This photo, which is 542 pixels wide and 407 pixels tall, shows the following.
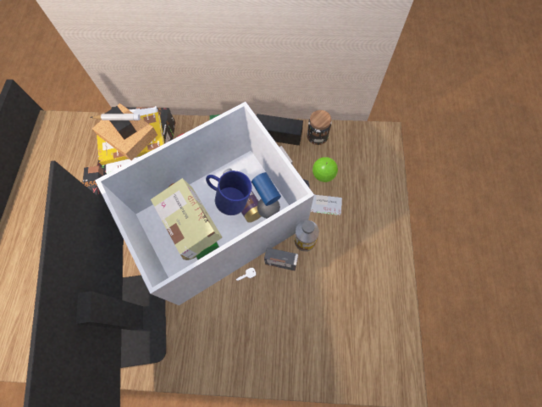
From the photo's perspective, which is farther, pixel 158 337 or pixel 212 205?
pixel 212 205

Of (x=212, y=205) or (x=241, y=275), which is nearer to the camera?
(x=241, y=275)

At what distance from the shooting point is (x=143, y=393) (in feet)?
5.012

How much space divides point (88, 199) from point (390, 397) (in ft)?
2.669

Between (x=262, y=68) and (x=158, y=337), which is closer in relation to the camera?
(x=158, y=337)

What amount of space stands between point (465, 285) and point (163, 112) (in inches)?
59.63

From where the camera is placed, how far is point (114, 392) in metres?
0.755

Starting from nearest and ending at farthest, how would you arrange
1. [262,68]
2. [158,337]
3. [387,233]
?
[158,337], [387,233], [262,68]

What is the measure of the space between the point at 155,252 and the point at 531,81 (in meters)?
2.313

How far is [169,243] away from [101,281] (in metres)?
0.241

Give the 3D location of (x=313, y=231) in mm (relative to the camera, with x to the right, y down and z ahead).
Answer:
(105, 67, 871)

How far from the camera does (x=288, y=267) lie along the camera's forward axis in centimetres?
92.4

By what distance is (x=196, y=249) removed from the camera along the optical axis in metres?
0.811

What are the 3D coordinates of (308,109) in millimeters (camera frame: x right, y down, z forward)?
(169, -420, 1600)

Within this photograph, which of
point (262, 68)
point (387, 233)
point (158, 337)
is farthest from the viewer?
point (262, 68)

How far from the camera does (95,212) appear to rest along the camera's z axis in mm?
777

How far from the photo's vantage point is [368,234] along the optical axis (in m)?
0.981

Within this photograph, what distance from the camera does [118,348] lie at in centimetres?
80.3

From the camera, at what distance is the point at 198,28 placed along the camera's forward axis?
121.8 cm

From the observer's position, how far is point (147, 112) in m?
1.044

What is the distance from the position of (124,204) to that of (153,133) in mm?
207

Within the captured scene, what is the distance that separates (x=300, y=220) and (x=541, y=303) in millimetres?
1426

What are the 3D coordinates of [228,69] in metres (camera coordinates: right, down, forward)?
(-0.168, -0.522, 1.395)
